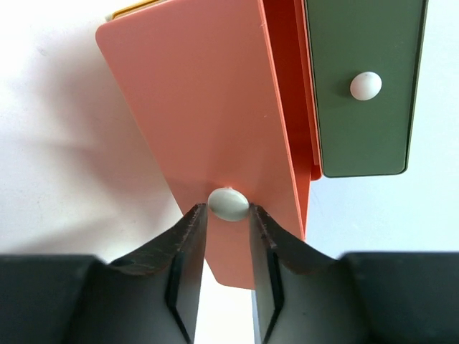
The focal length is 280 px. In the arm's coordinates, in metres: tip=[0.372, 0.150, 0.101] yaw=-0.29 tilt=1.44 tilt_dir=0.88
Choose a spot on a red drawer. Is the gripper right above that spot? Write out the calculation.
Red drawer: at (209, 107)
Where the gripper would land: (227, 210)
Offset right in the picture ≈ -0.044 m
Offset up in the picture ≈ 0.036 m
Picture right, in the arm's axes = (cos(yaw), sin(yaw)) = (cos(-0.29), sin(-0.29)) = (0.958, -0.286)
Picture up, in the arm's axes = (-sin(yaw), cos(yaw)) = (0.286, 0.958)
Move = offset right × picture right + offset up × picture up = -0.044 × (0.958, -0.286) + 0.036 × (0.286, 0.958) = (-0.032, 0.047) m
Goal = tip + move = (0.372, 0.150) + (-0.032, 0.047) = (0.340, 0.197) m
Distance to move = √((-0.032)² + 0.047²) = 0.057 m
Lined up (within 0.02 m)? 0.057 ≥ 0.02, so no
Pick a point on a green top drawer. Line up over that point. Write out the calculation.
Green top drawer: at (363, 86)
Where the gripper would land: (227, 210)
Offset right in the picture ≈ 0.061 m
Offset up in the picture ≈ 0.096 m
Picture right, in the arm's axes = (cos(yaw), sin(yaw)) = (cos(-0.29), sin(-0.29)) = (0.958, -0.286)
Picture up, in the arm's axes = (-sin(yaw), cos(yaw)) = (0.286, 0.958)
Move = offset right × picture right + offset up × picture up = 0.061 × (0.958, -0.286) + 0.096 × (0.286, 0.958) = (0.086, 0.075) m
Goal = tip + move = (0.372, 0.150) + (0.086, 0.075) = (0.458, 0.225) m
Distance to move = √(0.086² + 0.075²) = 0.114 m
Already lined up (within 0.02 m)? 0.114 ≥ 0.02, so no
